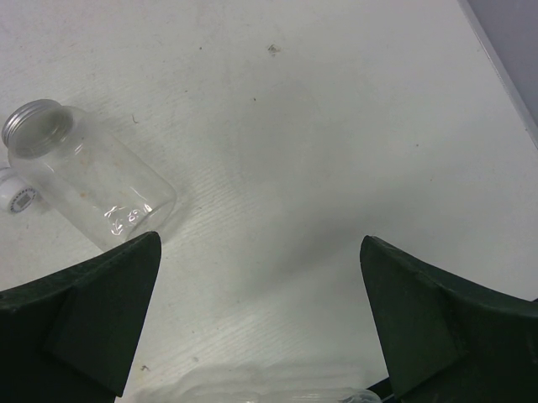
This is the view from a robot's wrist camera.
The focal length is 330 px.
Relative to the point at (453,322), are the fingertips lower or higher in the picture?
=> higher
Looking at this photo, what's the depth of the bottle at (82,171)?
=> 29.1 cm
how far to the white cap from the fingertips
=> 22.3 cm
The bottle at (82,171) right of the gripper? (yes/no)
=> no
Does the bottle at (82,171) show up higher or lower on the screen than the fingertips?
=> higher
